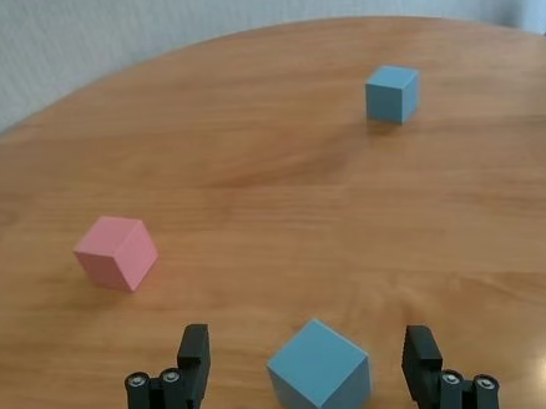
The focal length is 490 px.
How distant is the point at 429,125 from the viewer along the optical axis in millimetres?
364

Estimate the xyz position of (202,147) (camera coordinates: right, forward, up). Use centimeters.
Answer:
(-5.7, 39.6, 4.6)

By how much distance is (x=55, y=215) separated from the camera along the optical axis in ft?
1.18

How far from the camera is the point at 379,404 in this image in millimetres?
207

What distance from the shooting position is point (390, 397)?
0.21 meters

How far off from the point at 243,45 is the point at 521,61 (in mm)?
283

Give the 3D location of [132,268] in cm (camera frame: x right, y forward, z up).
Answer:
(-8.1, 28.2, -3.7)

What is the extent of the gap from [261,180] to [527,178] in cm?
17.3

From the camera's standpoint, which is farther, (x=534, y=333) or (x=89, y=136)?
(x=89, y=136)

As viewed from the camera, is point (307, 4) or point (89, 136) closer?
point (89, 136)

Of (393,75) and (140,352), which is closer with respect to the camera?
(140,352)

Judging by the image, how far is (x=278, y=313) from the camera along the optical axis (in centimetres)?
25.4

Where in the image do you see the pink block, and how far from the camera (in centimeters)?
(116, 252), 26.9 centimeters

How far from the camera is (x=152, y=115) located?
1.493ft

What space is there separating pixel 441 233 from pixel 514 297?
0.180ft

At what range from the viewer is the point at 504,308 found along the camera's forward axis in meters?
0.23

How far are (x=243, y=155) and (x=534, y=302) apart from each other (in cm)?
22.4

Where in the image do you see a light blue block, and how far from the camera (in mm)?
(318, 374), 190 mm

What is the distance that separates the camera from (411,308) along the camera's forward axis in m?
0.24
